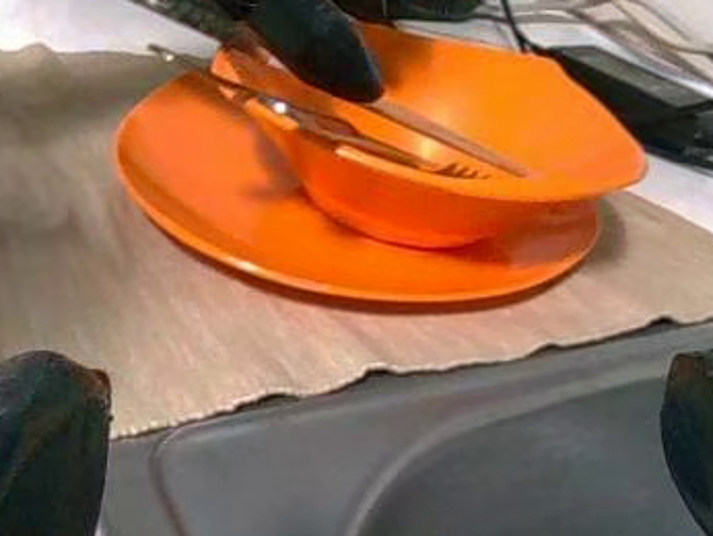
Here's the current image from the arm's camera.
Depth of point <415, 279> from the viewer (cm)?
approximately 33.0cm
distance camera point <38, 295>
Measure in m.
approximately 0.281m
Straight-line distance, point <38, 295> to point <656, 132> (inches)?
approximately 16.3in
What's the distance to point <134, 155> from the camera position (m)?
approximately 0.375m
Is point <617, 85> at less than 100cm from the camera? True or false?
true
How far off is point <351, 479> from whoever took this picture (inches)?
approximately 9.5in
